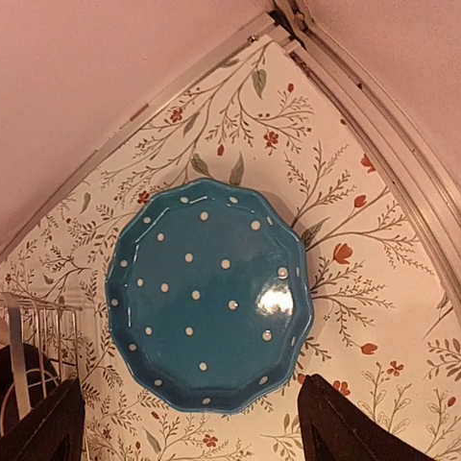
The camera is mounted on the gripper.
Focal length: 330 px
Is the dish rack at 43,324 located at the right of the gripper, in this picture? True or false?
false

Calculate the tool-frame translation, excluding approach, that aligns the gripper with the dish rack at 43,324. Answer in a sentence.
Aligning the claw with the dish rack at 43,324 in gripper coordinates takes 0.194 m to the left and 0.201 m down.

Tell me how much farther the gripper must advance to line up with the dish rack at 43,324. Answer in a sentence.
Along where the gripper points, the separation between its tips and the dish rack at 43,324 is 0.248 m.

